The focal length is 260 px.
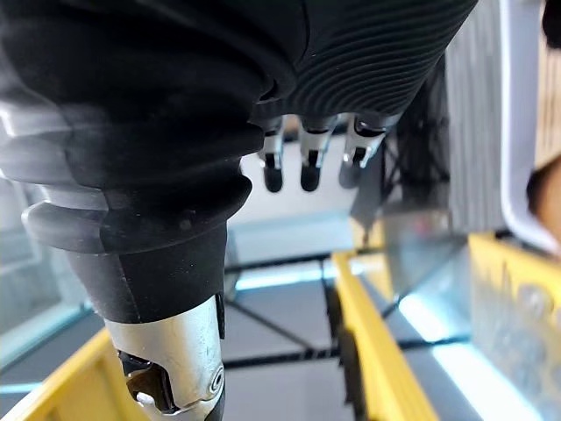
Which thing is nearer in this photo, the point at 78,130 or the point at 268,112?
the point at 78,130

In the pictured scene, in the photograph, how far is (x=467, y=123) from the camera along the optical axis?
1043mm

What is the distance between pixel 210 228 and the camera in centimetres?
6.5

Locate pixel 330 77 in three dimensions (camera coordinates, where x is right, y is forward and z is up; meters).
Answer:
(0.016, 0.074, 0.040)

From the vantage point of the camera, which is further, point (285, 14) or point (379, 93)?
point (379, 93)

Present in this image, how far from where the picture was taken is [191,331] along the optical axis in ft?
0.249

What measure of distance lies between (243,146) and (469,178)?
1.315 meters

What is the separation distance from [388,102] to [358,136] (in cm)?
5.9

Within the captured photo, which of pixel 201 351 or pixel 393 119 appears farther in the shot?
pixel 393 119

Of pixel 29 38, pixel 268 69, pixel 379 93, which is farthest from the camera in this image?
pixel 379 93

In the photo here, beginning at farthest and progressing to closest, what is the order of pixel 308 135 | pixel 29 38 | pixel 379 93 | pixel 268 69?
pixel 308 135 > pixel 379 93 > pixel 268 69 > pixel 29 38

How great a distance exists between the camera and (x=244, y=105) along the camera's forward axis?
6.1 cm

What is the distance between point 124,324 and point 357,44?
9.1 centimetres

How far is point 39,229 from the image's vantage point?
5.8 cm

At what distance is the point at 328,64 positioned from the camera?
0.069m

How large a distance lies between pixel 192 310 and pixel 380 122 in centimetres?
10.5

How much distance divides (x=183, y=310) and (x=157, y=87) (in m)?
0.055

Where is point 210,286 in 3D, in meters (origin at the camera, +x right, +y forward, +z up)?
(-0.018, 0.076, -0.019)

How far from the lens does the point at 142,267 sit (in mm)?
63

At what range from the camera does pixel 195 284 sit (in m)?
0.071

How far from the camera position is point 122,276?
0.206 feet

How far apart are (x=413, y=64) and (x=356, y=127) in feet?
0.219

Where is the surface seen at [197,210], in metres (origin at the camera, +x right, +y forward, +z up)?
(-0.017, 0.061, 0.003)
